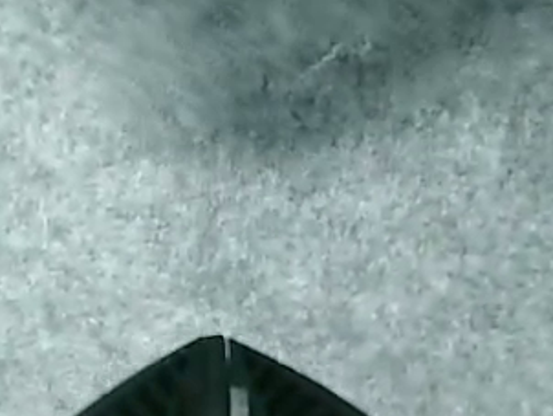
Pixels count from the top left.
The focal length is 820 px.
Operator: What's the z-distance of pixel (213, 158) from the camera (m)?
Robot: 0.148 metres
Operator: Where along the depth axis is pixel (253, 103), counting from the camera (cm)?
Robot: 14.4 centimetres
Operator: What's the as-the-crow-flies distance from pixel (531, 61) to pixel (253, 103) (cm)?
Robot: 5.0 centimetres
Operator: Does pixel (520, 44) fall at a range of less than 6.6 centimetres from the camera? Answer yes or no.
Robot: no
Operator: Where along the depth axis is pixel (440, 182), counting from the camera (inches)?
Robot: 6.1 inches
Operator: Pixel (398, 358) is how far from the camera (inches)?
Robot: 6.7 inches
